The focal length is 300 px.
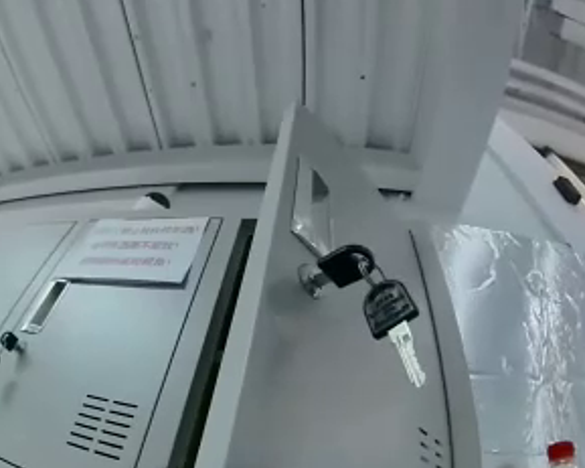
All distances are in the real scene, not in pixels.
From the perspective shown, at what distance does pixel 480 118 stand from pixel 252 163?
0.947 m

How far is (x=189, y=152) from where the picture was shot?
1535mm

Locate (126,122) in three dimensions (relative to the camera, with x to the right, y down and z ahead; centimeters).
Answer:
(-83.4, -63.1, 149.4)

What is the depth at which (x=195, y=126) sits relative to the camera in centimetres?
151.9

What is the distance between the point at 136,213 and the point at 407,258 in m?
0.443

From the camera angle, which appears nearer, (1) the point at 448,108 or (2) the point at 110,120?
(1) the point at 448,108

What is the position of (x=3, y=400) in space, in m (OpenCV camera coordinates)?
(-0.339, 0.177, 0.222)

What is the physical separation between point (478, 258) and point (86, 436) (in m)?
0.670

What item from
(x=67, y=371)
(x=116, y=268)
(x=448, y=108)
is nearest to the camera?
(x=67, y=371)

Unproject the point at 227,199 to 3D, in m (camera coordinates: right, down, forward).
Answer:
(-0.295, -0.167, 1.441)

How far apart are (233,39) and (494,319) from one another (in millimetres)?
1380

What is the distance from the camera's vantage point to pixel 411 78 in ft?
4.397

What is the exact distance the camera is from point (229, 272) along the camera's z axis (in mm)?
403

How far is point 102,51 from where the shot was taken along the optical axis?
126.0 cm

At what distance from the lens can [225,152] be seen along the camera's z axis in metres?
1.520

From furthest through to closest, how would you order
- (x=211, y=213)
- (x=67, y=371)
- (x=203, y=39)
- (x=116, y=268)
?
(x=203, y=39), (x=211, y=213), (x=116, y=268), (x=67, y=371)

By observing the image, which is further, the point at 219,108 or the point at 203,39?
the point at 219,108

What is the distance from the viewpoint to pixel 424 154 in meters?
1.336

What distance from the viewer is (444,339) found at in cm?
32.6

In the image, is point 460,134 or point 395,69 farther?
point 395,69

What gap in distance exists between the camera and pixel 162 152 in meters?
1.557

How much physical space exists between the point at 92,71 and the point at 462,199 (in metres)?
1.813

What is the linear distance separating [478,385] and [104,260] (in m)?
0.566
